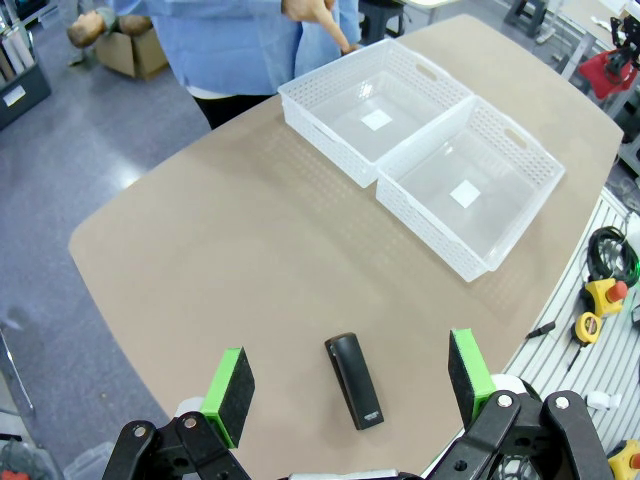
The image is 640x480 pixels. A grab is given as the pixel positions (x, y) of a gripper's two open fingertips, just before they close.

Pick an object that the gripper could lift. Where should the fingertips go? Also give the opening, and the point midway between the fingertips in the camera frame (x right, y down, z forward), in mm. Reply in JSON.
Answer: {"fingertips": [[332, 387], [372, 373]], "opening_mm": 53, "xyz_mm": [39, 164, 421]}

